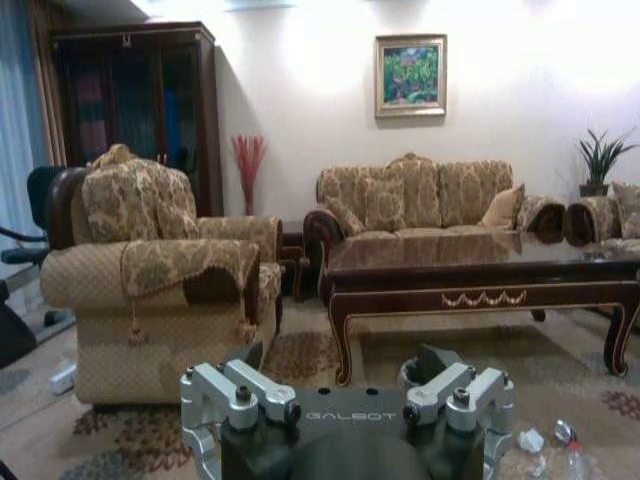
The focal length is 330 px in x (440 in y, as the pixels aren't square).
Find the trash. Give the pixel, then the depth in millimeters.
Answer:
[562, 433], 1322 millimeters

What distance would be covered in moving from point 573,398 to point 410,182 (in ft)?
6.884

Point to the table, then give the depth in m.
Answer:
(480,269), 1.682 m

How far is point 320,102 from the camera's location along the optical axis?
3.594 metres

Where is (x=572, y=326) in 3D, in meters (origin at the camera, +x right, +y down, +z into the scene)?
(1.791, 0.462, 2.288)

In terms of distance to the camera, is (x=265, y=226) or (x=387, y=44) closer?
(x=265, y=226)

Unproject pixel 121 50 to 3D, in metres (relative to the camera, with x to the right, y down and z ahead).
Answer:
(-2.066, -1.460, 3.268)

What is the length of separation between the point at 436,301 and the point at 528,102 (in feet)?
9.146

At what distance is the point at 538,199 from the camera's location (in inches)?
109.36

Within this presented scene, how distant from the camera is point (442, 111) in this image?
353.3 cm

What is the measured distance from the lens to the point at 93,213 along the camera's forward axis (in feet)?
5.020

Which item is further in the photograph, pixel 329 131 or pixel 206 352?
pixel 329 131

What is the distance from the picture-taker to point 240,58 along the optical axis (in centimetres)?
357.5

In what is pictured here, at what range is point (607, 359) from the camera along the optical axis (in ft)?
5.725

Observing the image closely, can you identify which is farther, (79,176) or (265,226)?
(265,226)

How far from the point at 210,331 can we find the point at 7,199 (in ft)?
9.141

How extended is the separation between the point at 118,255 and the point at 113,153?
0.631 meters

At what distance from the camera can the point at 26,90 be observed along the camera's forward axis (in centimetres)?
312.7

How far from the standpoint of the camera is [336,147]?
11.924 feet
